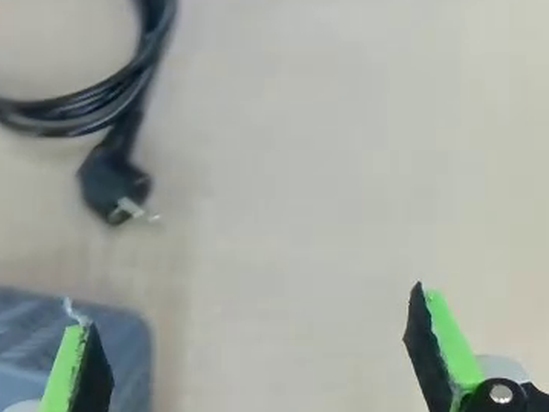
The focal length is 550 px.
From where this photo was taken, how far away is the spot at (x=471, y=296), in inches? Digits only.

12.8

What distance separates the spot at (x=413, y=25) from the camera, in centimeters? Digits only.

30.9

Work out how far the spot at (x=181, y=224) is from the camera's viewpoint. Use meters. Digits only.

0.330

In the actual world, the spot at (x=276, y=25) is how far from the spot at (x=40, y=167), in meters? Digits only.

0.172

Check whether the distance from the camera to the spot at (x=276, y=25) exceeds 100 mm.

Yes.

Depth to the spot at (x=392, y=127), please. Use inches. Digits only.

12.5

